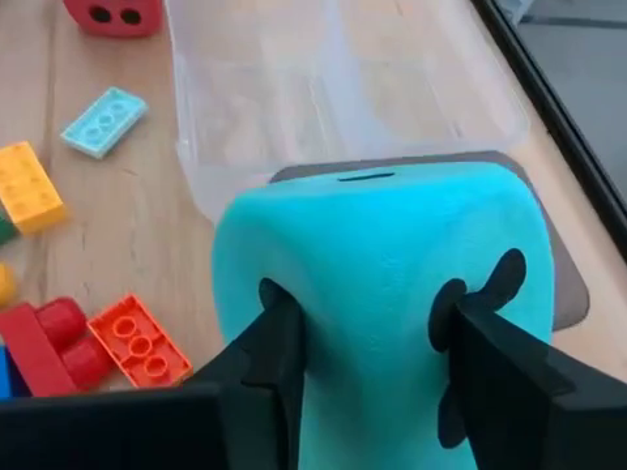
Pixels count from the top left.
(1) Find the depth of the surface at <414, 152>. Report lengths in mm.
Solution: 406 millimeters
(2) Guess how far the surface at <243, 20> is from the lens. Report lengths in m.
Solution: 0.456 meters
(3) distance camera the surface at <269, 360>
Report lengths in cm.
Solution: 6.9 centimeters
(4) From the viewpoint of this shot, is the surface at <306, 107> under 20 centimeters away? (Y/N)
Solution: N
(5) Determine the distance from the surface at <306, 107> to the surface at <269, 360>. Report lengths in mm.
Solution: 371 millimeters
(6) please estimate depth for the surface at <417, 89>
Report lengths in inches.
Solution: 17.8 inches
